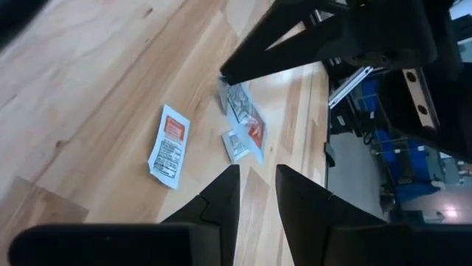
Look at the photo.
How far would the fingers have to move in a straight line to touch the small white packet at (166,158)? roughly 10.3 cm
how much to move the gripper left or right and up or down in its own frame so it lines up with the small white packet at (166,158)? 6.7 cm to the left, 2.6 cm down
